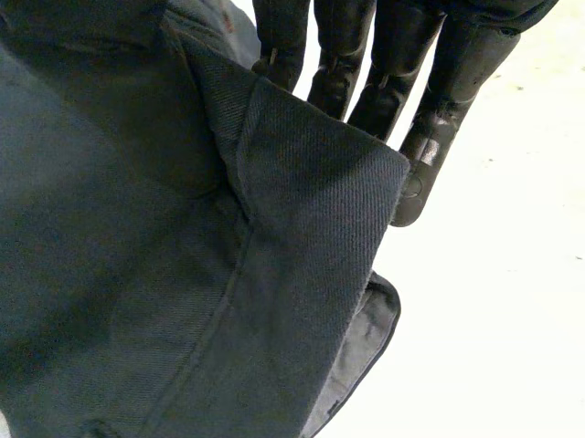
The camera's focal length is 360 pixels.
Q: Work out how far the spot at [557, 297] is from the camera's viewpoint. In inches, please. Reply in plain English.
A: The depth of the spot at [557, 297] is 23.0in.
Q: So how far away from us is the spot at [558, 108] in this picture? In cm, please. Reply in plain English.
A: The spot at [558, 108] sits 54.0cm from the camera.
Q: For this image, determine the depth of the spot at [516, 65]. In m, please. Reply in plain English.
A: The spot at [516, 65] is at a depth of 0.563m.
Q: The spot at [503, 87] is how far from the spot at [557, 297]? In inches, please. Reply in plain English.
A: Taking depth into account, the spot at [557, 297] and the spot at [503, 87] are 14.0in apart.
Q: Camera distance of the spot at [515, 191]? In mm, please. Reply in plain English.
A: The z-distance from the camera to the spot at [515, 191] is 596mm.
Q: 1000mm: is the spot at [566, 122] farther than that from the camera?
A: Nope
